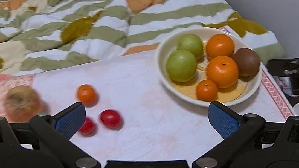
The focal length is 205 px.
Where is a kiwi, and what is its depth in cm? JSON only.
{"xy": [246, 61], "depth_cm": 33.2}
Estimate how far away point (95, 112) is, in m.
0.330
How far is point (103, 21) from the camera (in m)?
0.772
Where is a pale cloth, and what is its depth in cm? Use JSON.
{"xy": [147, 86], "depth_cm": 36.5}
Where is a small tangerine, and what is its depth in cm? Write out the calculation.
Pixel: (86, 94)
Endpoints: (77, 87), (97, 102)
Span in the image = √((97 − 77)² + (102 − 87)²) = 25 px
Physical span ≈ 4.3 cm
Distance = focal length × physical span / span in the image = 205 × 4.3 / 25 = 35.3 cm
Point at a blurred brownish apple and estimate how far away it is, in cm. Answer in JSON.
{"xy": [20, 105], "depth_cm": 27.3}
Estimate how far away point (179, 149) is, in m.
0.276
